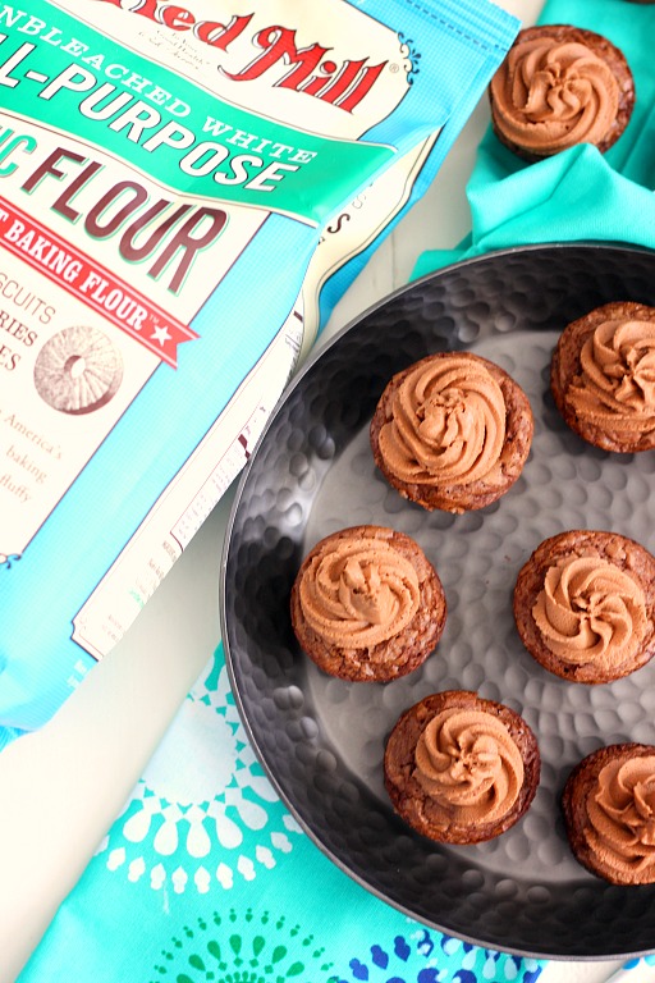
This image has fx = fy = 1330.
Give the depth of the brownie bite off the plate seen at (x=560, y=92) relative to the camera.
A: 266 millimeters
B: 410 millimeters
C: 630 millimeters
B
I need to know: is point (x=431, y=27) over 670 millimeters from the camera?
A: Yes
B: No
B
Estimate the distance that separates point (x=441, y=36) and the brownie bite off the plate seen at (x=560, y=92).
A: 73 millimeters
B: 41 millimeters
B
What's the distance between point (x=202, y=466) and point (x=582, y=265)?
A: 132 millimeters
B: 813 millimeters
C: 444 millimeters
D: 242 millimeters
A
